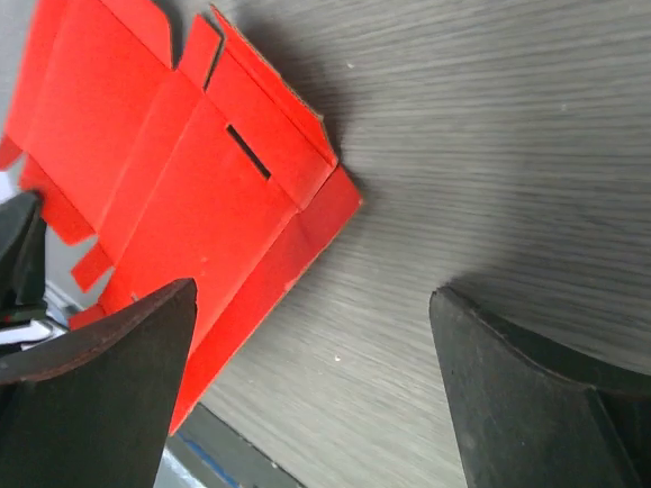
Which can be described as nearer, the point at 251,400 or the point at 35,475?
the point at 35,475

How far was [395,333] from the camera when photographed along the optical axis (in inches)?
6.79

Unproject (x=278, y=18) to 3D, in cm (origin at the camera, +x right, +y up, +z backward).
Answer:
(-1.8, 8.5, -16.4)

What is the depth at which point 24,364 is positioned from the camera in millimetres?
76

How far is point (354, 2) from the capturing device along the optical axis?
139 millimetres

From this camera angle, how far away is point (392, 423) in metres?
0.19

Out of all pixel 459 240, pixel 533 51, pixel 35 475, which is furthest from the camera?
pixel 459 240

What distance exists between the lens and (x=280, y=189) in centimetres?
18.2

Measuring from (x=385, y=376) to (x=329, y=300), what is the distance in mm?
39

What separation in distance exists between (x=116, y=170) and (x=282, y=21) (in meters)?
0.14

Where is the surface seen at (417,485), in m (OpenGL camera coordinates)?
(0.040, -0.105, -0.191)

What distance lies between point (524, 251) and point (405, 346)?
2.52 inches

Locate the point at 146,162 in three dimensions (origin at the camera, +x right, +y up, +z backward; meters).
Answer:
(-0.095, 0.043, -0.231)

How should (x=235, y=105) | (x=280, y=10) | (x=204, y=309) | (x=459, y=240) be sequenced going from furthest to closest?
1. (x=204, y=309)
2. (x=235, y=105)
3. (x=280, y=10)
4. (x=459, y=240)

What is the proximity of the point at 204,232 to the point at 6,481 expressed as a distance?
15.4 cm

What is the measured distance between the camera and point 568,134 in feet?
0.36

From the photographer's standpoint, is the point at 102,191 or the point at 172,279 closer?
the point at 172,279

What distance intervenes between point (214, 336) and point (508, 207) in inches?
5.85

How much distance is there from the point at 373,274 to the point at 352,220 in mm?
22

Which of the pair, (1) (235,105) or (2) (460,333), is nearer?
(2) (460,333)

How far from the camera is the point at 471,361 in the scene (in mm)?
111

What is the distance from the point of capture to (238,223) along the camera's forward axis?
199 millimetres

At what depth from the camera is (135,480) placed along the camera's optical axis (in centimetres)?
10.3
